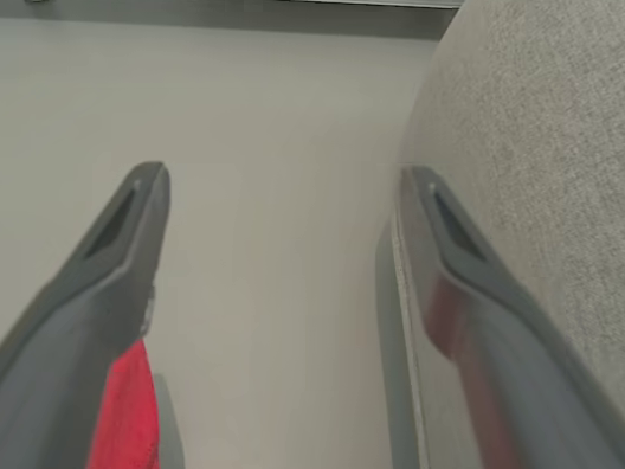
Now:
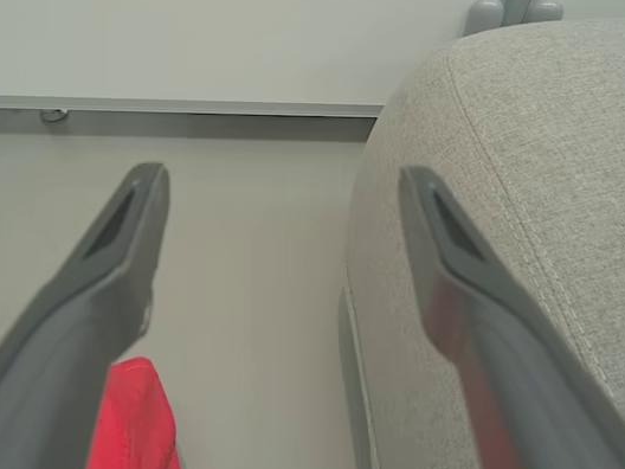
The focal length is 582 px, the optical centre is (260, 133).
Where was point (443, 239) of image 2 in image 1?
on the gripper
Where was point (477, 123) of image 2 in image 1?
out of view
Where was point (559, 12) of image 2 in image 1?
out of view
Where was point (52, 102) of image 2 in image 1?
out of view
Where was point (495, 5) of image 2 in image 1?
out of view
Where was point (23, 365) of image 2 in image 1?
on the gripper
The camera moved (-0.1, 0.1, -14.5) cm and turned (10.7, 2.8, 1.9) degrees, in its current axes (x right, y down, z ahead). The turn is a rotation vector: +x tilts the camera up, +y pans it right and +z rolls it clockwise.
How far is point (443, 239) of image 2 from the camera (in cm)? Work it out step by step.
Match in image 1: it moves with the camera, so can't triangulate
Estimated depth ≈ 8.7 cm
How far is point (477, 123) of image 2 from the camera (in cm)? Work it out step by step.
Match in image 1: out of view, so can't triangulate
Estimated depth ≈ 33.5 cm
